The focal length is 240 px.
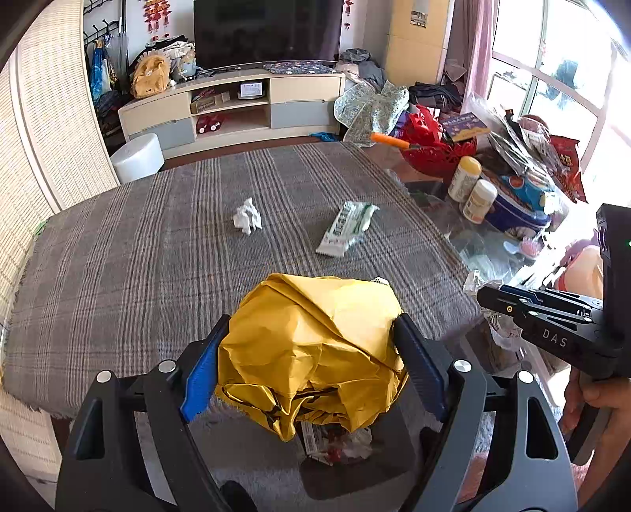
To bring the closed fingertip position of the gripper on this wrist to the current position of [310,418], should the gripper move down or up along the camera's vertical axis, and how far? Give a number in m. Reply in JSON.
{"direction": "down", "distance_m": 0.053}

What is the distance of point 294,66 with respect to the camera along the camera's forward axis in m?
1.260

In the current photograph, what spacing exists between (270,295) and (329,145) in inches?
22.41

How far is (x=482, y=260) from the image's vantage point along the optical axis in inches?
14.65

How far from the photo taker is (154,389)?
0.056 m

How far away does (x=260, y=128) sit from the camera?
4.609ft

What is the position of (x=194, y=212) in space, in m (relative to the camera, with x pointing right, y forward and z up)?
(-0.220, 0.397, 0.074)

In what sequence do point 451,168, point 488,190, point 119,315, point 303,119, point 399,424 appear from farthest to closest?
point 303,119 → point 451,168 → point 488,190 → point 399,424 → point 119,315

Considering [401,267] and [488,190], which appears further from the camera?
[488,190]

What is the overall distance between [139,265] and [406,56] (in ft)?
6.563

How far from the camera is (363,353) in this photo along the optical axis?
95 millimetres

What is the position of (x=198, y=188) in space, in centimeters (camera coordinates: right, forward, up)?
(-24.0, 44.5, 13.4)

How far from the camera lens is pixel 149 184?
1.504 ft

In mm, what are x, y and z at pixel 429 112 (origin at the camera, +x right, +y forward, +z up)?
(307, 526, 386)

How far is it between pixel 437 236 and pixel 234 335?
1.276ft

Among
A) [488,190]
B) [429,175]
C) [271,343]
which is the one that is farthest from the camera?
[429,175]

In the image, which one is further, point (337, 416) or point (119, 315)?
point (119, 315)

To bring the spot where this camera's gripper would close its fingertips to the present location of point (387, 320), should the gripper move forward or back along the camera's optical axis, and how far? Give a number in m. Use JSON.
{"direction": "back", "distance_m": 0.019}

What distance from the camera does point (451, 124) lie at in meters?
0.483

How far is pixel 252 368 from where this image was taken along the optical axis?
0.293ft

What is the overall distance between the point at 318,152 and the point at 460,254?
0.398 meters

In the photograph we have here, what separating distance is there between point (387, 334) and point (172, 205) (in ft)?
1.497

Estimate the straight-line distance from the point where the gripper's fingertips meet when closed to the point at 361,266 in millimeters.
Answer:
218

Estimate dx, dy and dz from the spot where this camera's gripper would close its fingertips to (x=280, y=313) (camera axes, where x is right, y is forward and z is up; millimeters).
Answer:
(-14, -33, 10)

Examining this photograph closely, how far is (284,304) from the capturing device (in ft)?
0.337

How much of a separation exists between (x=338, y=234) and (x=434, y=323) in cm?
18.7
